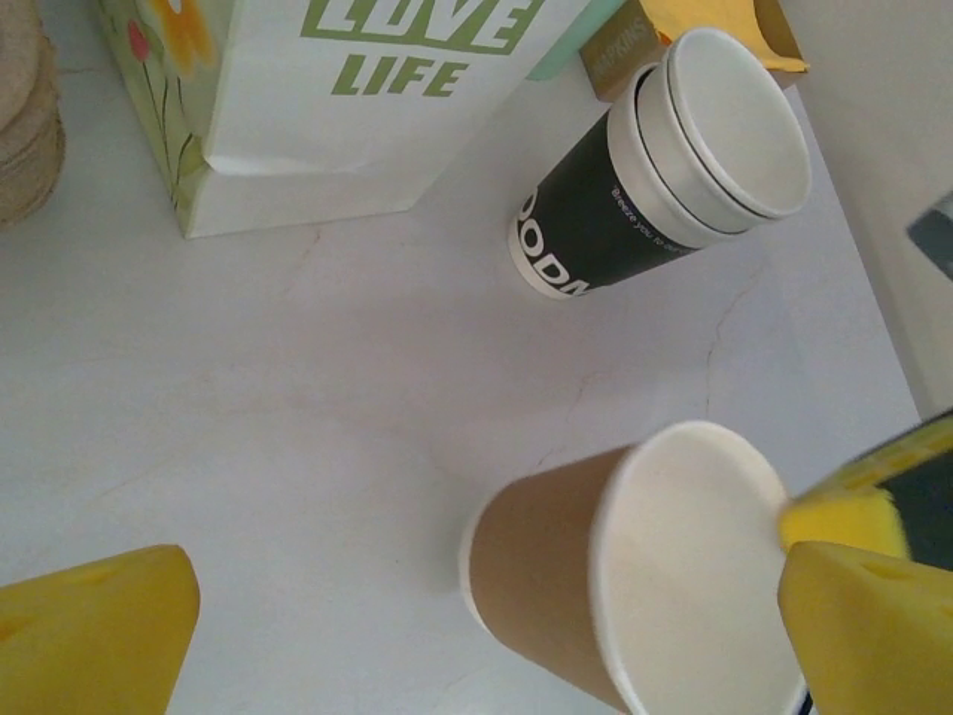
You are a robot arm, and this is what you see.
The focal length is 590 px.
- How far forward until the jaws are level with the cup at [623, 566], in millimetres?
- Around 40 mm forward.
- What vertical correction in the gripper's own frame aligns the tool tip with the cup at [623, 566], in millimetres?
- Shift 39 mm down.
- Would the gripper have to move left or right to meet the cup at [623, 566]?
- Easy: right.
